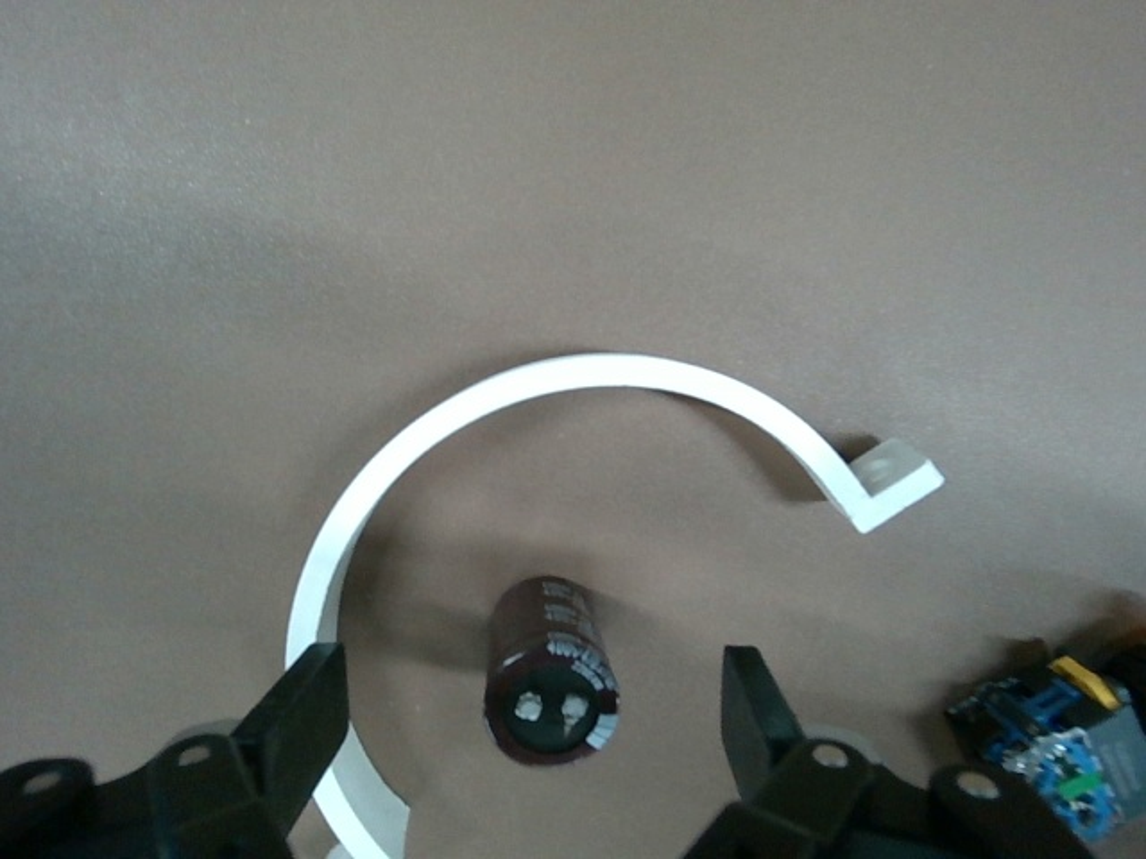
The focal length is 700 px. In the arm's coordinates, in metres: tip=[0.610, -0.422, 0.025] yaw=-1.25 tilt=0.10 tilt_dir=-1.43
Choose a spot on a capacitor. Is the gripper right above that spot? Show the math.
Capacitor: at (552, 668)
Where the gripper would land: (535, 699)
Error right in the image ≈ 0.004 m
Error up in the image ≈ 0.015 m
Image right, in the arm's axes = (cos(yaw), sin(yaw)) = (cos(-1.25), sin(-1.25)) = (0.315, -0.949)
Image up, in the arm's axes = (-sin(yaw), cos(yaw)) = (0.949, 0.315)
Move = error right * image right + error up * image up = 0.004 * (0.315, -0.949) + 0.015 * (0.949, 0.315) = (0.015, 0.001) m
Goal = tip + move = (0.610, -0.422) + (0.015, 0.001) = (0.625, -0.421) m
Length of the move = sqrt(0.015^2 + 0.001^2) = 0.015 m
Lined up (within 0.02 m)? 0.015 < 0.02, so yes
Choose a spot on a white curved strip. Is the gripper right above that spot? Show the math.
White curved strip: at (532, 382)
Where the gripper would land: (535, 699)
Error right in the image ≈ 0.002 m
Error up in the image ≈ 0.075 m
Image right, in the arm's axes = (cos(yaw), sin(yaw)) = (cos(-1.25), sin(-1.25)) = (0.315, -0.949)
Image up, in the arm's axes = (-sin(yaw), cos(yaw)) = (0.949, 0.315)
Move = error right * image right + error up * image up = 0.002 * (0.315, -0.949) + 0.075 * (0.949, 0.315) = (0.072, 0.022) m
Goal = tip + move = (0.610, -0.422) + (0.072, 0.022) = (0.682, -0.400) m
Length of the move = sqrt(0.072^2 + 0.022^2) = 0.075 m
Lined up (within 0.02 m)? 0.075 >= 0.02, so no
